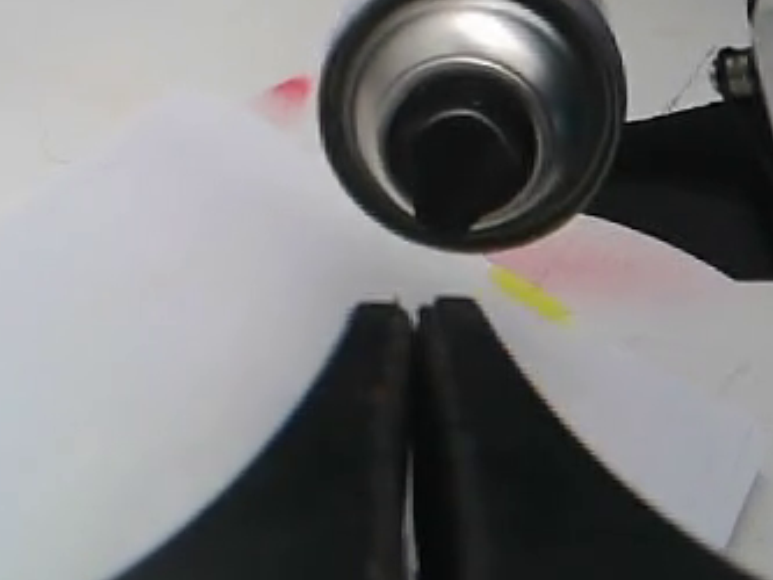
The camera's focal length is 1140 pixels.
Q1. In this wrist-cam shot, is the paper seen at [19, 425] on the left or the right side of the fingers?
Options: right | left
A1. left

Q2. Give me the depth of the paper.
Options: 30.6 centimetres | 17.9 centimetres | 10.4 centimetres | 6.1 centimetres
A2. 30.6 centimetres

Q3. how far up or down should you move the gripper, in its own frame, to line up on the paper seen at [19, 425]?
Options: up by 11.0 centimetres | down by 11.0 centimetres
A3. down by 11.0 centimetres

